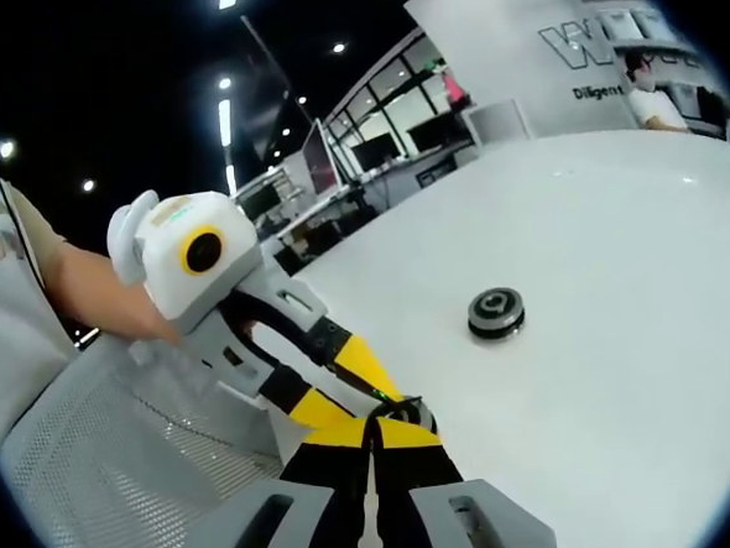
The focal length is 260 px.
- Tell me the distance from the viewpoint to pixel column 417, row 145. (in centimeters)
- Approximately 315.5 centimeters
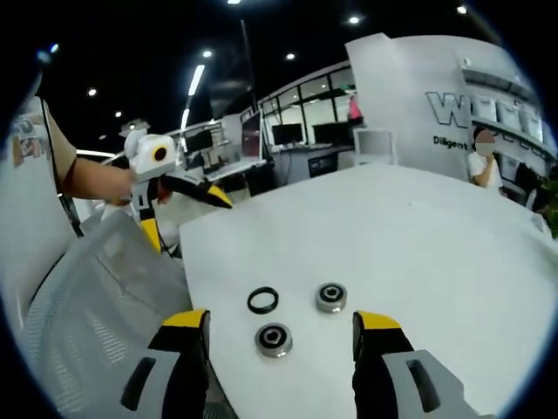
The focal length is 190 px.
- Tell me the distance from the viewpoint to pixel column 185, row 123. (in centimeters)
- Approximately 386.6 centimeters
